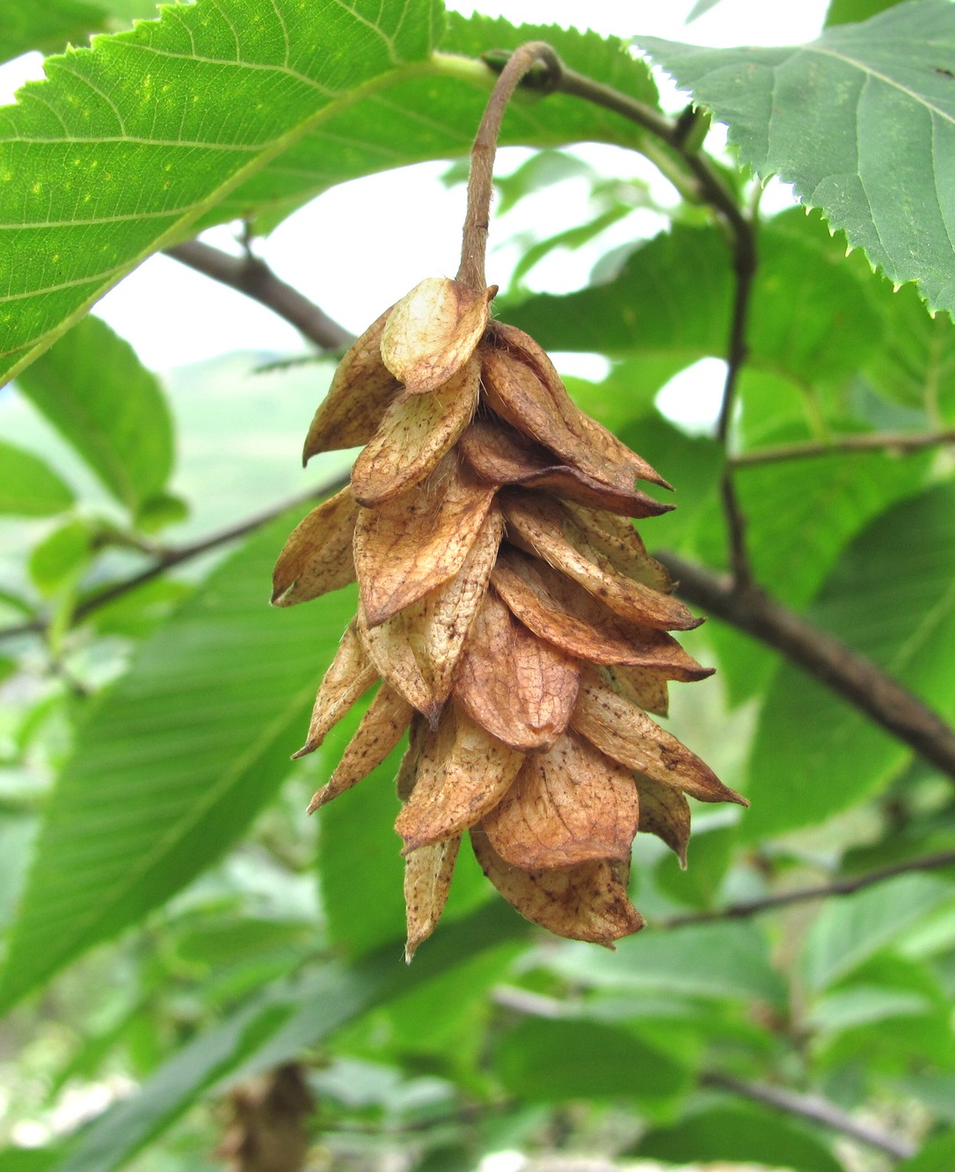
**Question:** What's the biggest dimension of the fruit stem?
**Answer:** 1.6 centimetres

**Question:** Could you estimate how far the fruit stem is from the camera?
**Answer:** 11.0 centimetres

